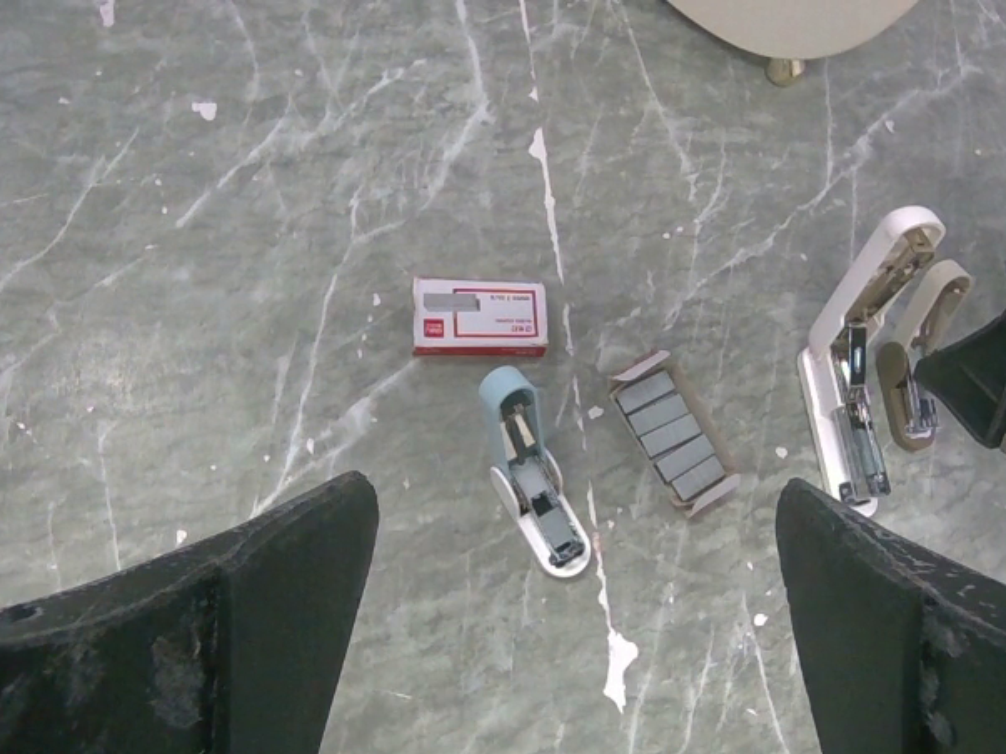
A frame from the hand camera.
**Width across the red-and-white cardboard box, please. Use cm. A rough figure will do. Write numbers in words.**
four centimetres

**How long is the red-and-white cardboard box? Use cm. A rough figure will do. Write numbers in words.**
seven centimetres

